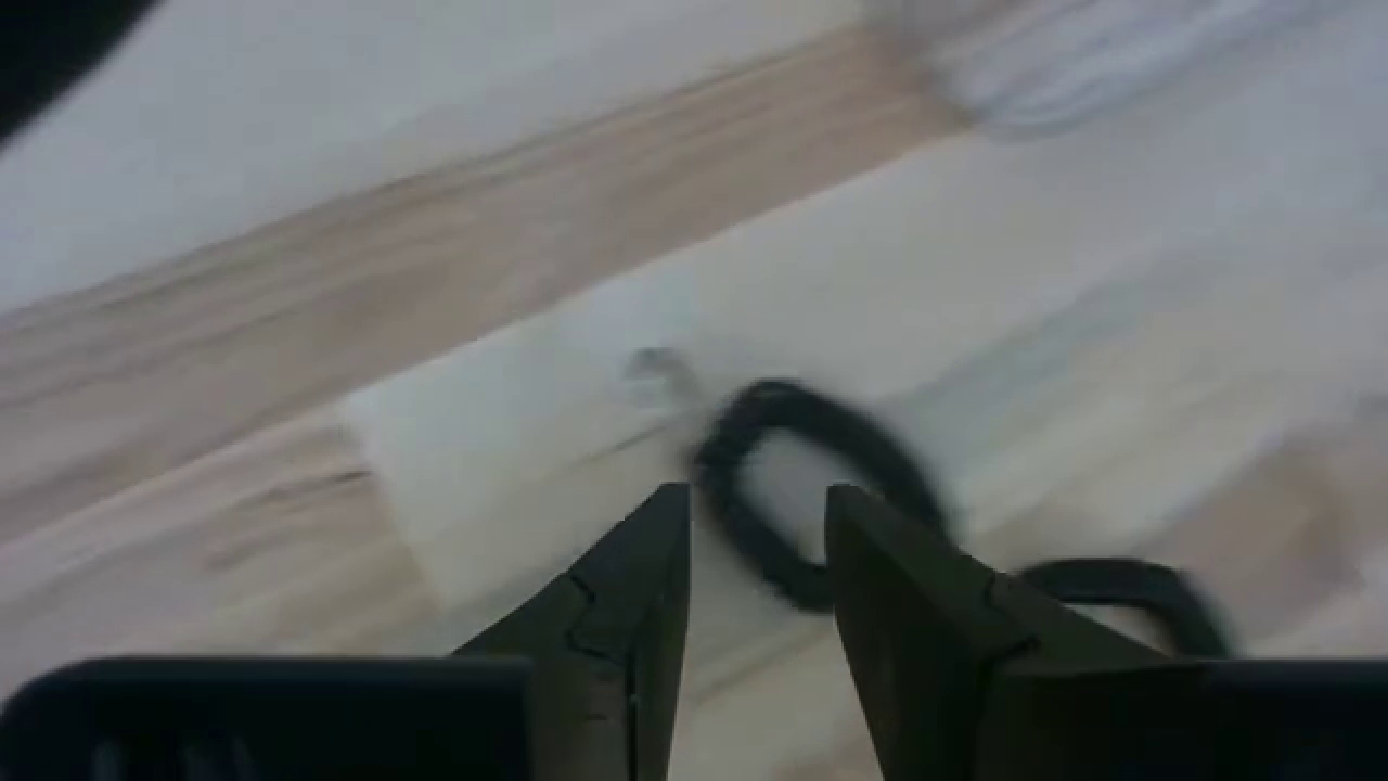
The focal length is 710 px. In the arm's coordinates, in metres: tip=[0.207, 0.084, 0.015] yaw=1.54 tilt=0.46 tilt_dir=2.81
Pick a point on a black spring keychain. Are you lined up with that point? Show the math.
Black spring keychain: pixel (777, 404)
Going straight down, the gripper lands at: (723, 506)
Offset right in the image ≈ 0.010 m
Offset up in the image ≈ 0.020 m
Image right, in the arm's axes = (cos(yaw), sin(yaw)) = (cos(1.54), sin(1.54)) = (0.031, 1.000)
Image up, in the arm's axes = (-sin(yaw), cos(yaw)) = (-1.000, 0.031)
Move = offset right * image right + offset up * image up = 0.010 * (0.031, 1.000) + 0.020 * (-1.000, 0.031) = (-0.020, 0.011) m
Target = tip + move = (0.207, 0.084) + (-0.020, 0.011) = (0.187, 0.095) m
Length of the move = sqrt((-0.020)^2 + 0.011^2) = 0.023 m
Lined up (within 0.02 m)? 0.023 >= 0.02, so no
